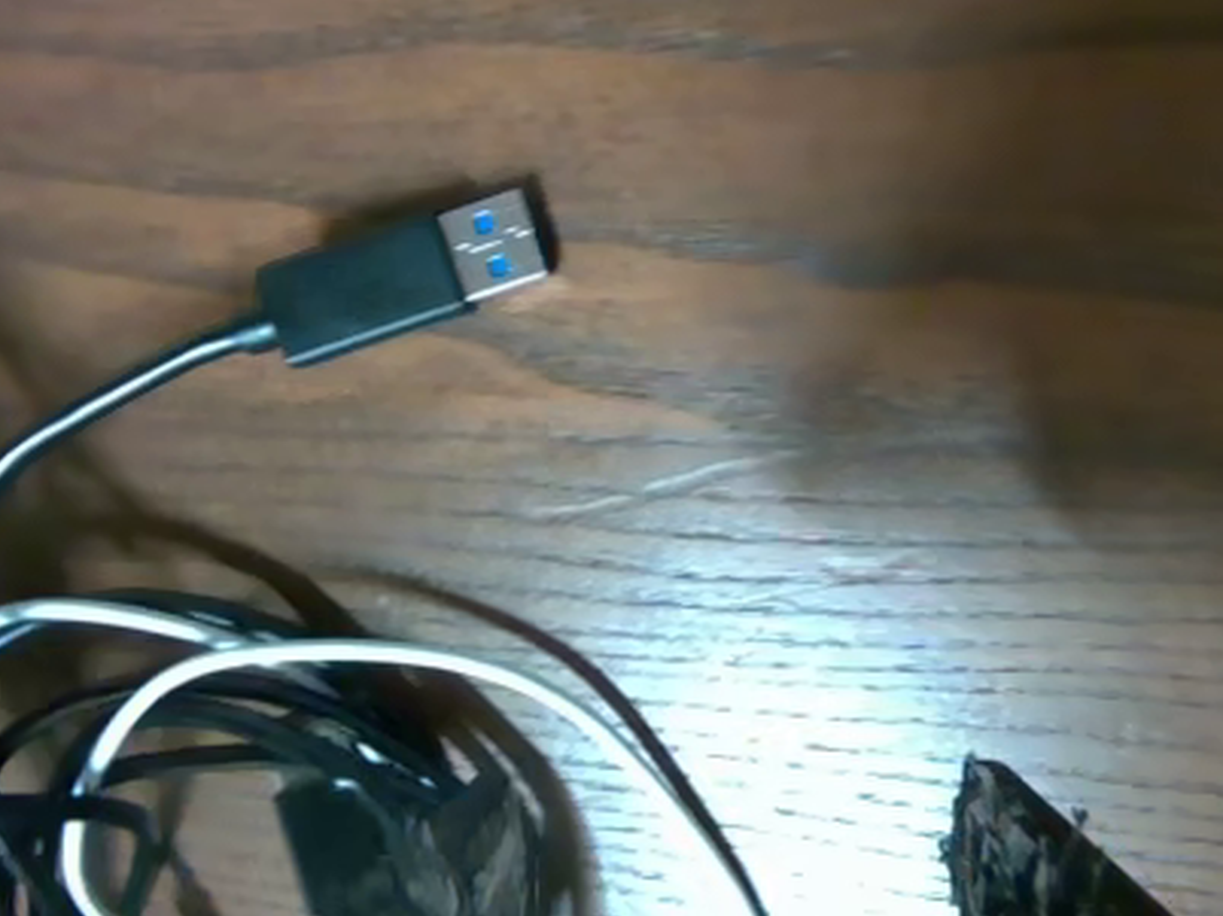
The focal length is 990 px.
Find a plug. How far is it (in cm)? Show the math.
Location: (412, 269)
Edges: (386, 223), (420, 327)
Apparent span = √((420 - 386)² + (327 - 223)²) = 109 px
Real span ≈ 1.5 cm
Distance = focal length · real span / apparent span = 990 · 1.5 / 109 = 13.6 cm
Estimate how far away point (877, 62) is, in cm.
12.1
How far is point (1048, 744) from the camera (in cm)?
13.7
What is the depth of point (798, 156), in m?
0.127
